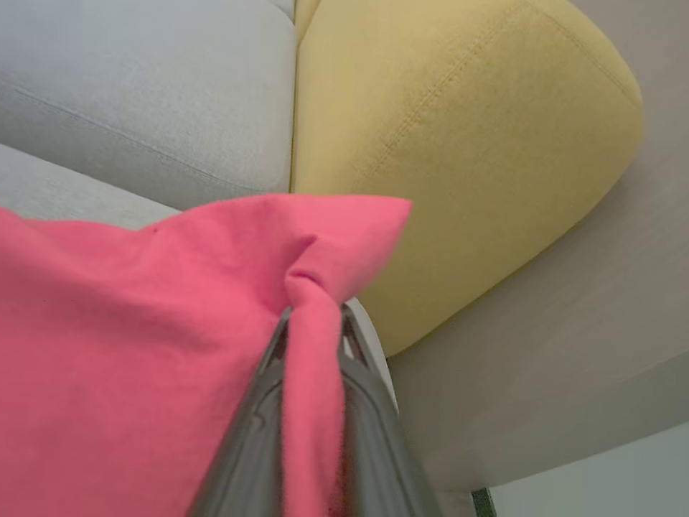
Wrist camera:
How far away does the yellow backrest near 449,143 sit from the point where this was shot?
0.386 m
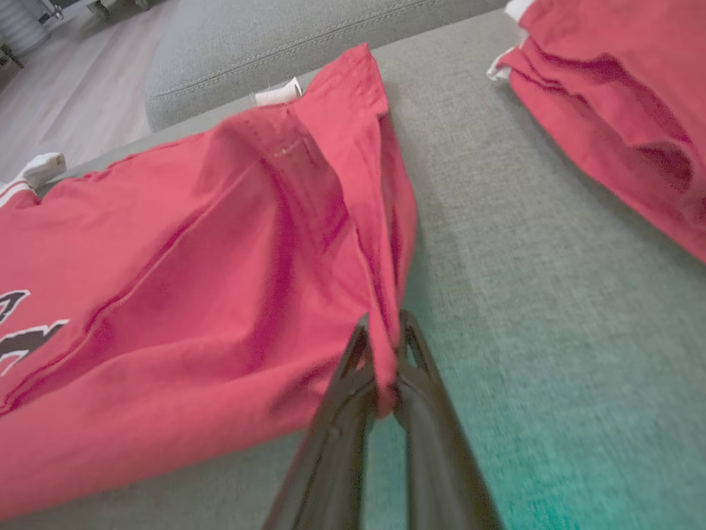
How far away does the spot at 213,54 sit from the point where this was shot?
0.454 m
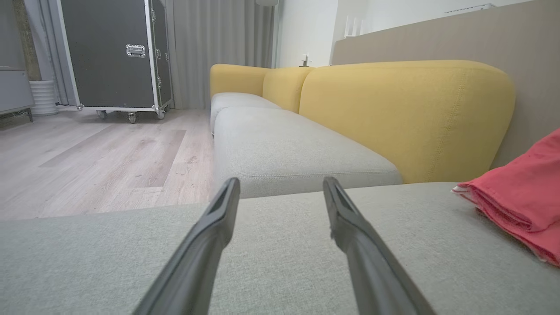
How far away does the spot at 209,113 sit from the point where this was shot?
2.997 m
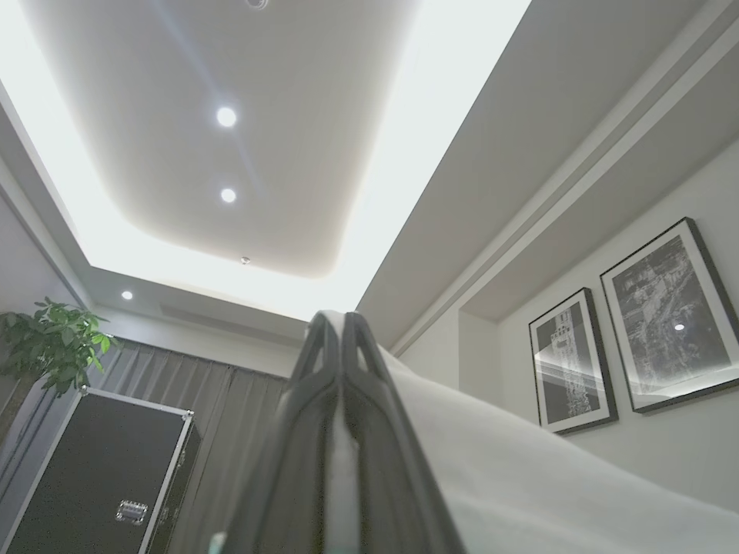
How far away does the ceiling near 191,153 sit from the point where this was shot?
2.172 m
